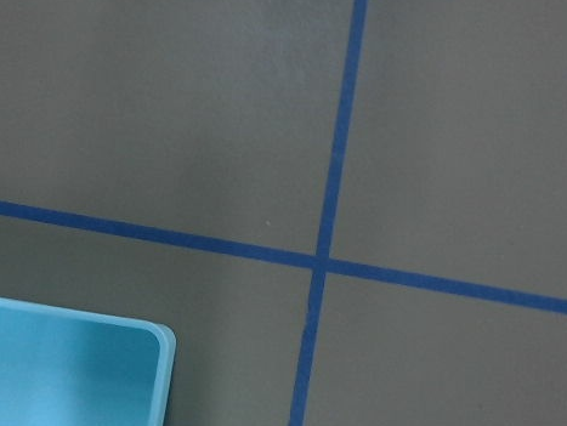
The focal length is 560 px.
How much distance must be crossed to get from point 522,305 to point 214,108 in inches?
10.81

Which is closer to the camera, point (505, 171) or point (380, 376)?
point (380, 376)

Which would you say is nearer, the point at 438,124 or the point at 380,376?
the point at 380,376

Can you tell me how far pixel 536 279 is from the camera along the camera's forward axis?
0.43m

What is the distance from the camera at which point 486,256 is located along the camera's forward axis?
0.43 meters

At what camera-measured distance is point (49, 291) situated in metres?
0.40

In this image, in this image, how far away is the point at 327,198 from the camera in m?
0.43

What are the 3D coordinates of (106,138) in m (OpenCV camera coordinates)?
(-0.135, -0.056, 0.421)

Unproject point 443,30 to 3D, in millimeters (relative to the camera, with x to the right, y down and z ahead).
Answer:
(125, -142, 450)

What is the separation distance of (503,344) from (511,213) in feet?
0.32

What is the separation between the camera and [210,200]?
1.379 ft

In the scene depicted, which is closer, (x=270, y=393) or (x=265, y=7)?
(x=270, y=393)

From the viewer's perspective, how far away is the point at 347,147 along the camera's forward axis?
1.419 feet

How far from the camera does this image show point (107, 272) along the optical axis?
0.41m

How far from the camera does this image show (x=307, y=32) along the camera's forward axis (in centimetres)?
44.3

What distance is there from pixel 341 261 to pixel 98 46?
0.25 metres

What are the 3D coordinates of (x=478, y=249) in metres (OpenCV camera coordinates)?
(0.146, 0.028, 0.428)

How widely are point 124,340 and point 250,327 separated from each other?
0.09m

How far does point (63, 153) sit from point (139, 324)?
0.18 m

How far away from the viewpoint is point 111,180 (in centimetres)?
41.7

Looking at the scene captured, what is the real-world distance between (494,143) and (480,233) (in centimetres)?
7.0
